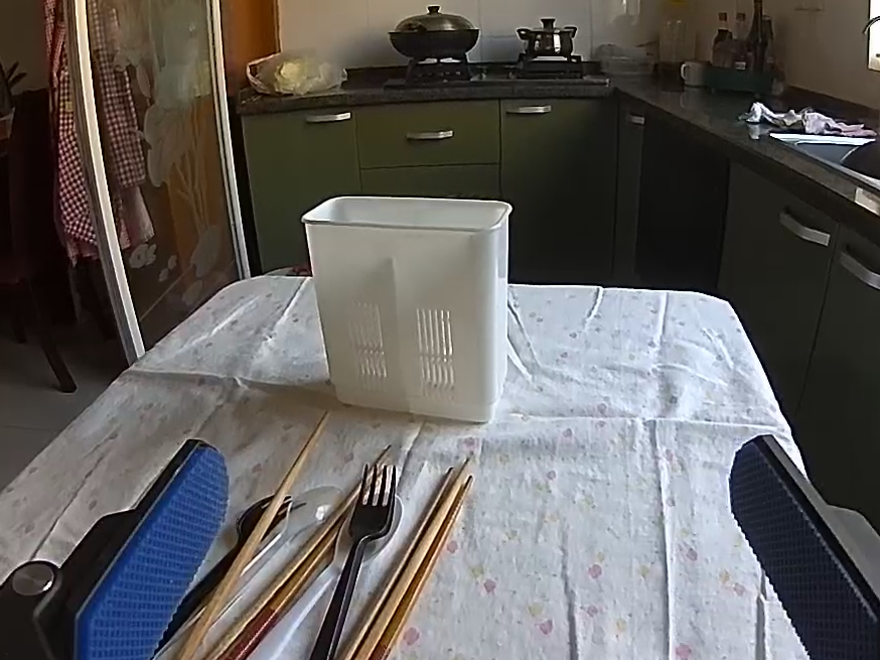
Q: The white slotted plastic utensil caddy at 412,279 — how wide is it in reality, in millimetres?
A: The white slotted plastic utensil caddy at 412,279 is approximately 140 millimetres in width.
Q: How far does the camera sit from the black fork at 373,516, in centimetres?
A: The z-distance from the camera to the black fork at 373,516 is 35.5 centimetres.
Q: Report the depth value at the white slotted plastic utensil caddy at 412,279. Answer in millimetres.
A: The distance from the camera to the white slotted plastic utensil caddy at 412,279 is 423 millimetres.
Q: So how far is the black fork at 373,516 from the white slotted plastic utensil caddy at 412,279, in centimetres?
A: In the real scene, the black fork at 373,516 and the white slotted plastic utensil caddy at 412,279 are separated by 16.0 centimetres, point to point.
